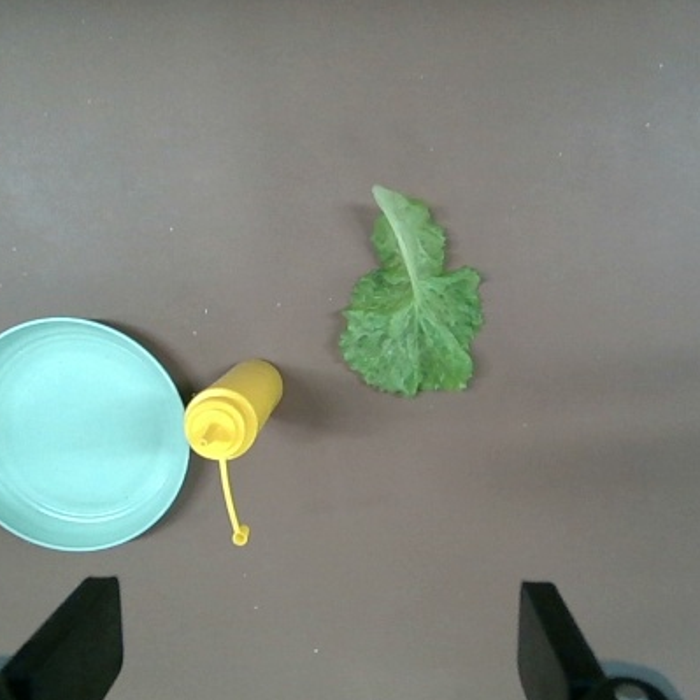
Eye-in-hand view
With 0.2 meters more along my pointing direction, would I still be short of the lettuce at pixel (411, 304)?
yes
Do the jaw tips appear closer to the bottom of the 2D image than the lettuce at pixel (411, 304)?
Yes.
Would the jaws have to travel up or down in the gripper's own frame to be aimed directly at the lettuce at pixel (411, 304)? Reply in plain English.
For pointing at the lettuce at pixel (411, 304), the required vertical shift in the end effector's frame is up.
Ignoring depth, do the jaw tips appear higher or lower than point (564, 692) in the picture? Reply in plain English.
The jaw tips are higher in the picture.
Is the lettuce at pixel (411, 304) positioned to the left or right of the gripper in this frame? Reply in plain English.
With the gripper as reference, the lettuce at pixel (411, 304) sits to the right.
